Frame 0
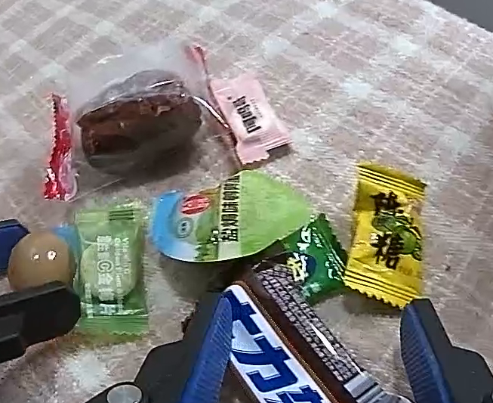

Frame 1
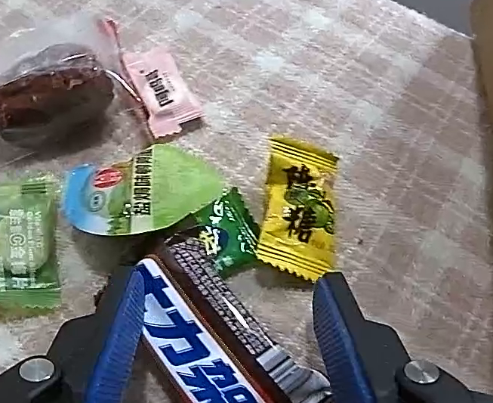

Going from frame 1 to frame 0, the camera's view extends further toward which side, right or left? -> left
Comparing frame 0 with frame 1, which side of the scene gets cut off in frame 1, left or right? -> left
